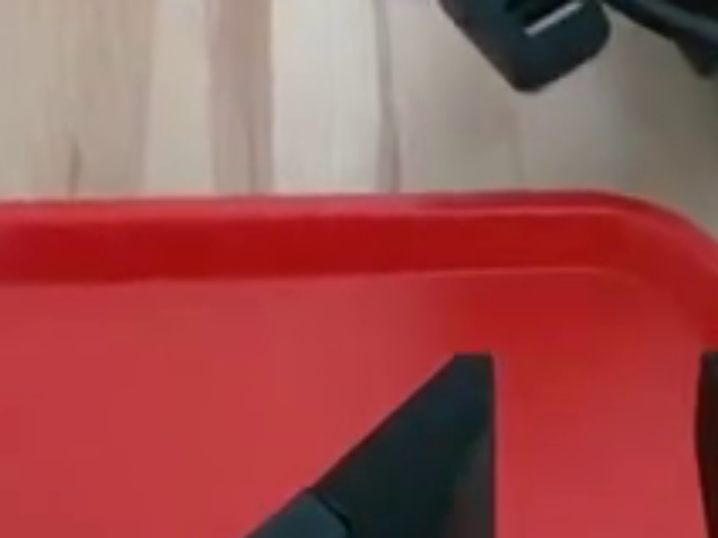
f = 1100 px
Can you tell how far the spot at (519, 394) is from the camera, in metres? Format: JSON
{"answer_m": 0.366}
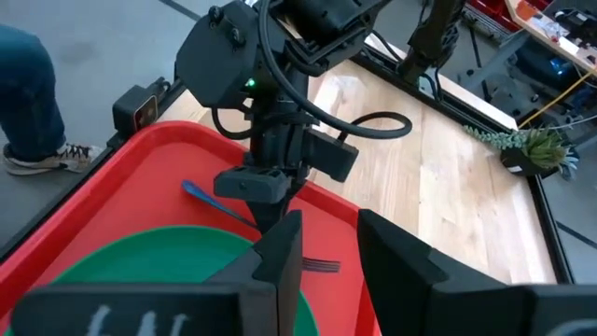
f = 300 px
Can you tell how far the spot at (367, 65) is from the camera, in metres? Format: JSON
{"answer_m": 0.680}
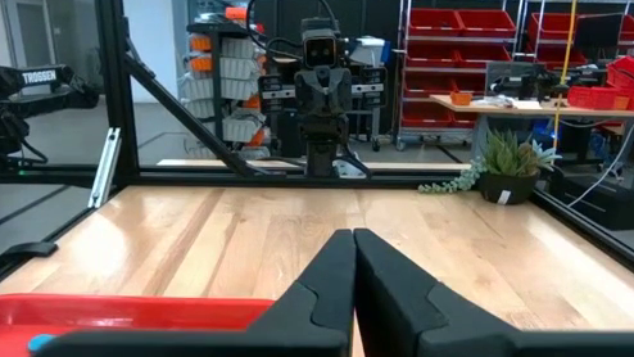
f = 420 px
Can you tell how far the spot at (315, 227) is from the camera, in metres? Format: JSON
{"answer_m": 0.591}
